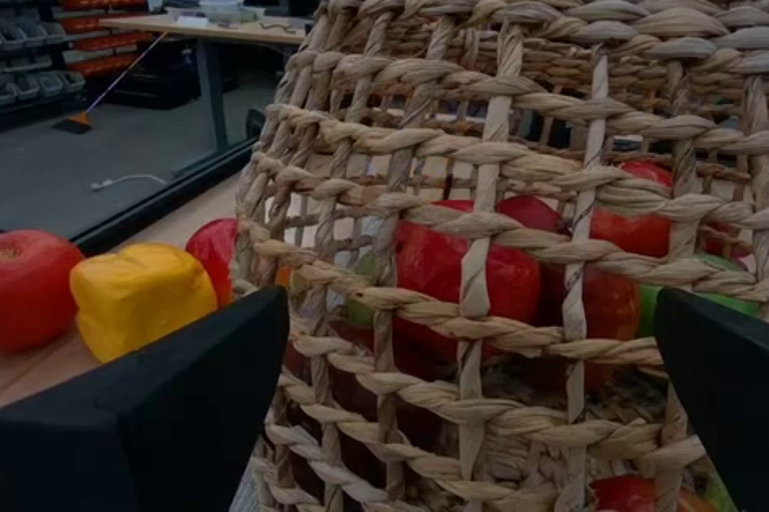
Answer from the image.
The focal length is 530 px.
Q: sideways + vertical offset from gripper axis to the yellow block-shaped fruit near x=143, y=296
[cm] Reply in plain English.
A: It's 18.0 centimetres left and 8.8 centimetres down in the gripper's frame.
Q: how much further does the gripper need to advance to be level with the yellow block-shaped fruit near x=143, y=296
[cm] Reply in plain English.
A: About 17.4 centimetres along the axis.
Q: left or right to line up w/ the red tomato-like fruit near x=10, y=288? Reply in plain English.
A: Left!
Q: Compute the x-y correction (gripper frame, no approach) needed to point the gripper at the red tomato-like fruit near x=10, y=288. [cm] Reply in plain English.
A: The alignment correction needed for the red tomato-like fruit near x=10, y=288 in the gripper's frame is 26.6 centimetres left and 8.8 centimetres down.
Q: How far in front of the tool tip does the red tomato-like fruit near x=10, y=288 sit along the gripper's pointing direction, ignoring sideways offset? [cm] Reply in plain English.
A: Around 18.3 centimetres forward.
